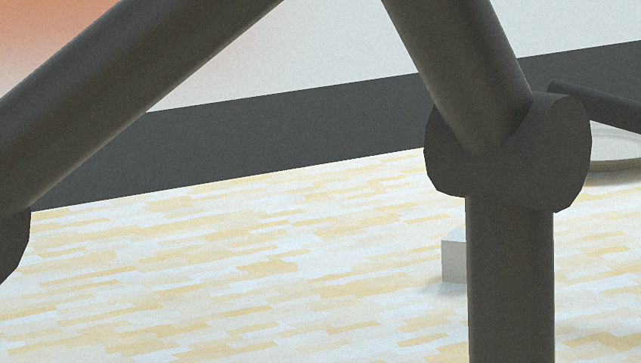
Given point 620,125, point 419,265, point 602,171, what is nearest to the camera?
point 620,125

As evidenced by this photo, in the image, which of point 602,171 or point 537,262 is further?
point 602,171

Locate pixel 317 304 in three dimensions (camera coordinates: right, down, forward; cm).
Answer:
(-0.2, 8.8, 123.7)

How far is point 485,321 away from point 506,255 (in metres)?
0.042

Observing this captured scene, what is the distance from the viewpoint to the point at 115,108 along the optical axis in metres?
0.802

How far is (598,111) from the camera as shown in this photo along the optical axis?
1219 mm

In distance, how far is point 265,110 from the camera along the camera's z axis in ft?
18.892

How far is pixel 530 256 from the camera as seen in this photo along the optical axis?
3.049 ft

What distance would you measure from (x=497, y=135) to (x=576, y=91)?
13.63 inches

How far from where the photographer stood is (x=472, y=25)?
85.0 centimetres

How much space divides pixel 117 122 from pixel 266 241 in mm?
582

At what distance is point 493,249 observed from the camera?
93.0 cm

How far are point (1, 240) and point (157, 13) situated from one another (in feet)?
0.438

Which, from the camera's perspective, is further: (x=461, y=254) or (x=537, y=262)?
(x=461, y=254)

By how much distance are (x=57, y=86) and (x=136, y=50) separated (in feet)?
0.135

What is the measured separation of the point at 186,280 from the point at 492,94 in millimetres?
478

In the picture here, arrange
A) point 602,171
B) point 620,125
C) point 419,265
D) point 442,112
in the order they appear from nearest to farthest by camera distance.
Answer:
point 442,112 → point 620,125 → point 419,265 → point 602,171

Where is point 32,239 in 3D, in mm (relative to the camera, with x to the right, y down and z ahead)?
(-237, 48, 1420)

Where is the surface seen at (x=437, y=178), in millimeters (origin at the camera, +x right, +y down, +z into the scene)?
(63, -1, 936)

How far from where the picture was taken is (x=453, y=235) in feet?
4.168

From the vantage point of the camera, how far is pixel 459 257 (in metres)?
1.260

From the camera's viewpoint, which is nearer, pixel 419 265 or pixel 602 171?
pixel 419 265

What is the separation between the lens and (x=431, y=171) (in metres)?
0.935
